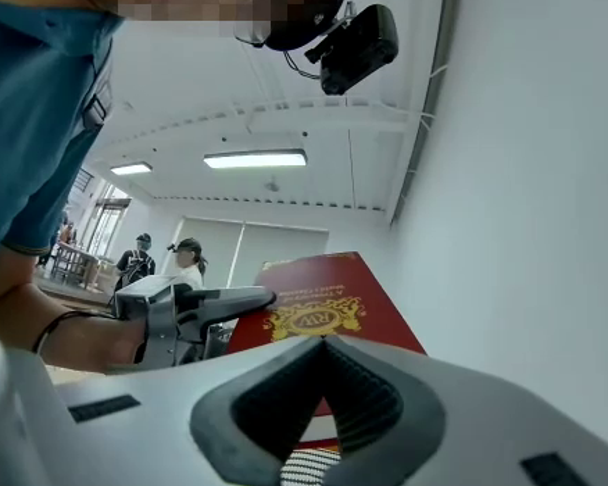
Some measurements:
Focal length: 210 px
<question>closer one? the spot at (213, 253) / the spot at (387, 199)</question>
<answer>the spot at (387, 199)</answer>
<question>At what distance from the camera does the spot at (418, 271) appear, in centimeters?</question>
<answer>149.6 cm</answer>
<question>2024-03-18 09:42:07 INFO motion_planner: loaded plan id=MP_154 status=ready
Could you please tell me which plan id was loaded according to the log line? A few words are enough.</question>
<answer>Plan id MP_154</answer>
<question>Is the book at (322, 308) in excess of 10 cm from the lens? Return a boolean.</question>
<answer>true</answer>
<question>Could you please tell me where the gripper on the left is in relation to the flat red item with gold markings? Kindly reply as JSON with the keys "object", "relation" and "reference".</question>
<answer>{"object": "gripper on the left", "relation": "next to", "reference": "flat red item with gold markings"}</answer>
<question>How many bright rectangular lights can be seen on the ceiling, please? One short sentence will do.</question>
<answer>There are two bright rectangular lights on the ceiling.</answer>
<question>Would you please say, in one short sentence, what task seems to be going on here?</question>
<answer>Someone seems to be handling a red, book-like item with a pair of grippers.</answer>
